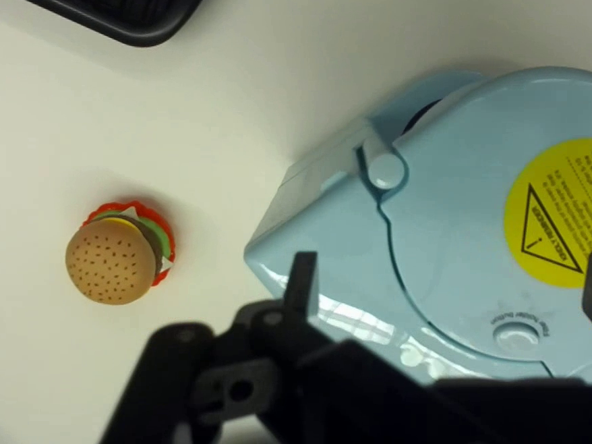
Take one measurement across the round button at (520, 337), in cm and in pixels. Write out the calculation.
Real size ≈ 2.0 cm
Endpoints: (494, 337), (539, 337)
Size in pixels = 539 - 494 = 45 px
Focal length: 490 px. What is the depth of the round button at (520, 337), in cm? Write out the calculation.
Distance from the camera = focal length * real size / size in pixels = 490 * 2.0 / 45 = 21.8 cm
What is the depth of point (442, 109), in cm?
20.3
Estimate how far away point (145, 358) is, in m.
0.101
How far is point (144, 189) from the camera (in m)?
0.417
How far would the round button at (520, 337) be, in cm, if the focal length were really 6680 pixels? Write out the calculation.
Distance from the camera = focal length * real size / size in pixels = 6680 * 2.0 / 45 = 296.9 cm
